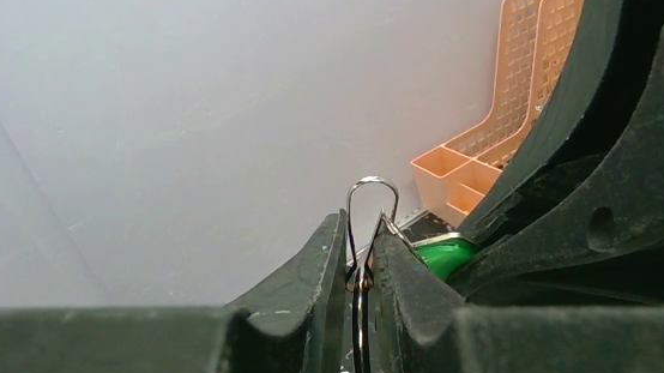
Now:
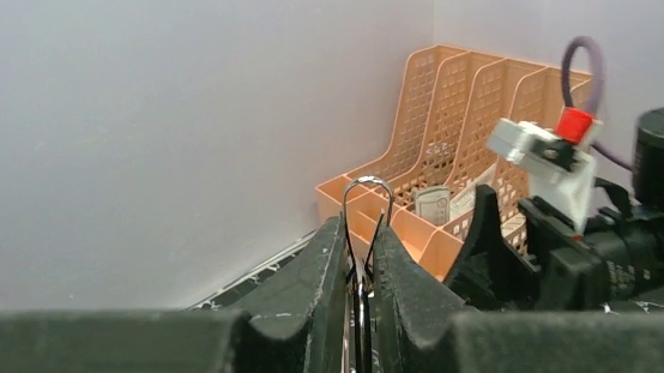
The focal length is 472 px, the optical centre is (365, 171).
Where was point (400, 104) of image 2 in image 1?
[499, 58]
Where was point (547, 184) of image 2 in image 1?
moved
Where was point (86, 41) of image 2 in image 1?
[149, 30]
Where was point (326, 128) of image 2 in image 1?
[415, 96]
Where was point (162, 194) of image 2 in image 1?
[246, 183]
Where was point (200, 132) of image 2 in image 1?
[277, 113]
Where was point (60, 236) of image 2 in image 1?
[152, 233]
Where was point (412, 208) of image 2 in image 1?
hidden
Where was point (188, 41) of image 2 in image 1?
[251, 16]
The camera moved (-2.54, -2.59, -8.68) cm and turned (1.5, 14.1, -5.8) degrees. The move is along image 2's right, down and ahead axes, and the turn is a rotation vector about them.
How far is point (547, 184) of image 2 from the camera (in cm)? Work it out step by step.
In image 1: it moved, so can't triangulate
Depth ≈ 29.8 cm
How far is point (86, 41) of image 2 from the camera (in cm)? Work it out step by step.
In image 1: (149, 30)
Lens distortion: small
With the camera's turn undone = (149, 30) rotated by (-1.5, -14.1, 5.8) degrees = (9, -8)
Disparity in x = 9 - 86 = -77 px
Pixels from centre = 9 - 365 = -356 px
Depth = (focal length × move right - pixels from centre × move ahead) / disparity = (472 × (-2.54) - (-356) × (-8.68)) / (-77) = (-1198.88 - 3090.08) / (-77) = -4288.96 / (-77) = 55.7 cm
